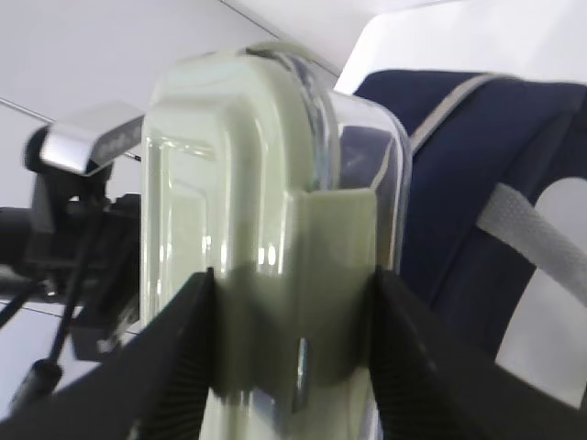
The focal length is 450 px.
[request] Is the lunch box near (267, 183) in excess of 20 centimeters from the lens? Answer yes or no.
[reply] No
[request] I'm trying to tell which is farther from the camera, the spot at (503, 412) or the spot at (286, 224). Answer in a sentence.
[reply] The spot at (286, 224), it's more distant.
[request] How far from the camera would you say the spot at (193, 210) is? Give it in cm. Tell me briefly.
[reply] Approximately 12.5 centimeters.
[request] Guess how far the spot at (94, 394) is from the lens. Give it in cm. Tell me briefly.
[reply] About 6.7 centimeters from the camera.
[request] Between the spot at (285, 333) and the spot at (159, 384), which is nearer the lens? Answer in a sentence.
[reply] The spot at (159, 384) is nearer the lens.
